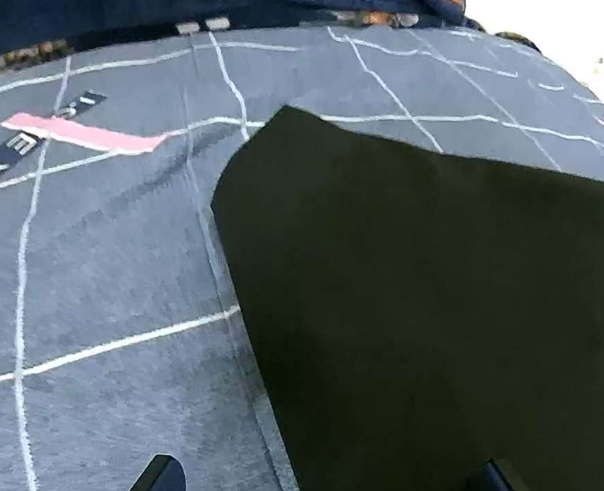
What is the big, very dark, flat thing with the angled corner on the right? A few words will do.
A dark piece of fabric
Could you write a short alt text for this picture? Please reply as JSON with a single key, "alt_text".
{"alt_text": "A dark piece of cloth lying on a grey-blue fabric surface with a pattern of white lines, with a pink strip to the left."}
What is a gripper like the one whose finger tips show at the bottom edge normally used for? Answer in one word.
Grasping
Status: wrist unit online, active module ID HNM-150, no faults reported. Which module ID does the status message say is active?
The active module ID is HNM-150.
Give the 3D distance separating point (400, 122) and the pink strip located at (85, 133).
0.208 m
